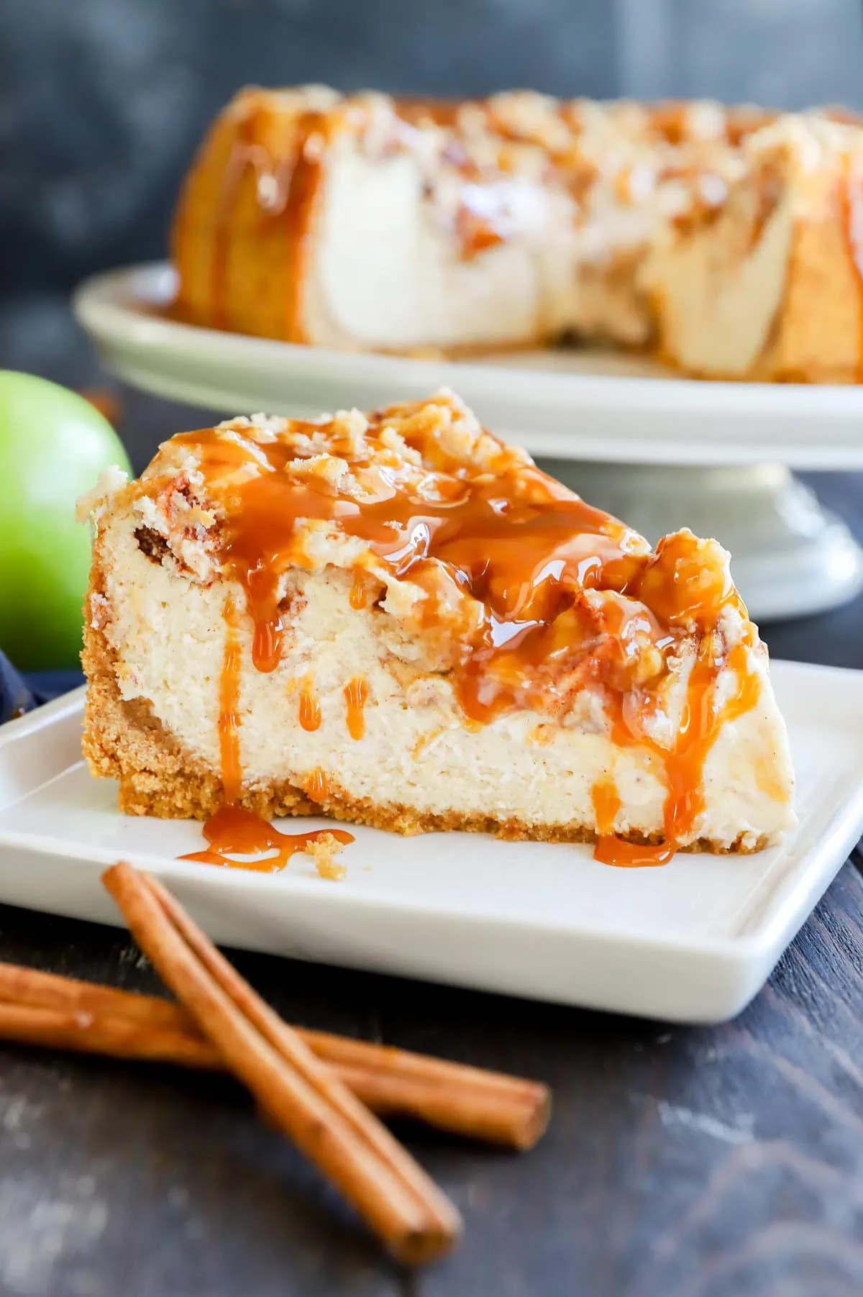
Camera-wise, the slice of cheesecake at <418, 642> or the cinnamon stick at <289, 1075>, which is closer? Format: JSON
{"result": "cinnamon stick"}
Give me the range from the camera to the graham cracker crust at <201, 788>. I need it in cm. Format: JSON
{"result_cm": 36.6}
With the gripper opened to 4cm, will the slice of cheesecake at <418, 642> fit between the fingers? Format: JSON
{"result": false}
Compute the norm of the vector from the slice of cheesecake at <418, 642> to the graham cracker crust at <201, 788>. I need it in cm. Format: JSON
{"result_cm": 4.4}
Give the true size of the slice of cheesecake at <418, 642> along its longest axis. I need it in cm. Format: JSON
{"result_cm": 11.0}
